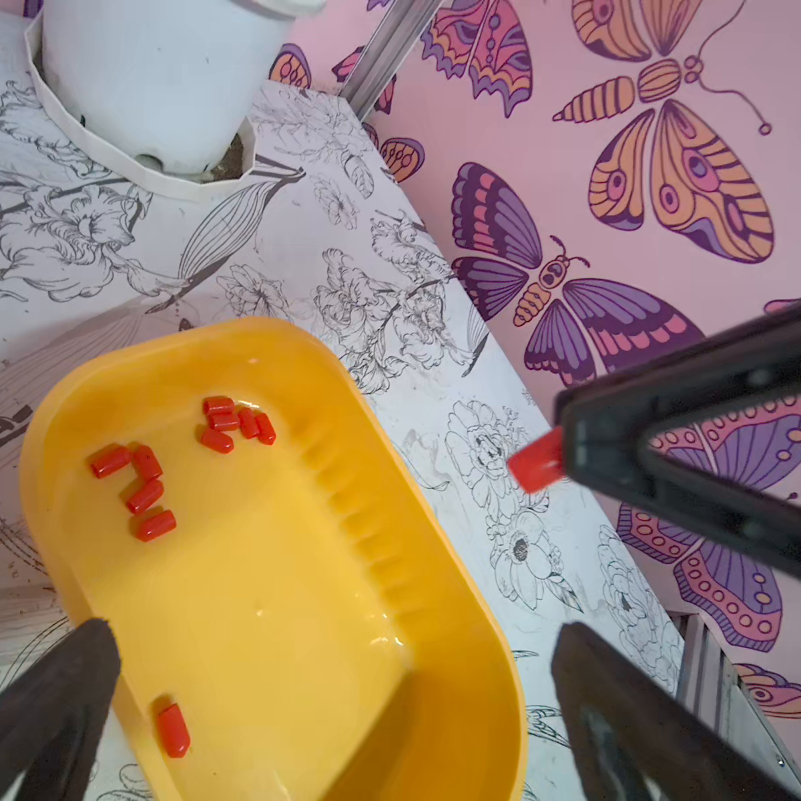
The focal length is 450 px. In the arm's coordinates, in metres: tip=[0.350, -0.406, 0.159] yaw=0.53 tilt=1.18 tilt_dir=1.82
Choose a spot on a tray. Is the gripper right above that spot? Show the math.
Tray: pixel (303, 615)
Where the gripper would land: (146, 693)
Gap right in the image: about 0.077 m
Gap up in the image: about 0.036 m
Image right, in the arm's axes = (cos(yaw), sin(yaw)) = (cos(0.53), sin(0.53)) = (0.863, 0.506)
Image up, in the arm's axes = (-sin(yaw), cos(yaw)) = (-0.506, 0.863)
Move = gap right * image right + gap up * image up = 0.077 * (0.863, 0.506) + 0.036 * (-0.506, 0.863) = (0.048, 0.070) m
Target = tip + move = (0.350, -0.406) + (0.048, 0.070) = (0.398, -0.336) m
Distance to move = sqrt(0.048^2 + 0.070^2) = 0.085 m
Lined up (within 0.02 m)? 0.085 >= 0.02, so no
